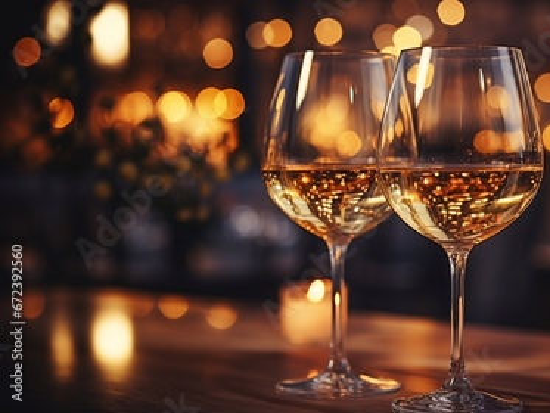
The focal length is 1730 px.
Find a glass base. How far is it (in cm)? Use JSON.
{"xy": [336, 385], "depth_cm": 109.0}
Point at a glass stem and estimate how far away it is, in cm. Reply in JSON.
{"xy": [457, 322], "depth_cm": 101.6}
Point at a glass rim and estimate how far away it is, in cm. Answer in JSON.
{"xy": [465, 47], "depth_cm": 99.9}
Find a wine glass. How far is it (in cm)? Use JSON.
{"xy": [331, 177], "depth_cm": 108.8}
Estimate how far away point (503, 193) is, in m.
1.000
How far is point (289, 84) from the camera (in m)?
1.109
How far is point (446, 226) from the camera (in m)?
1.006
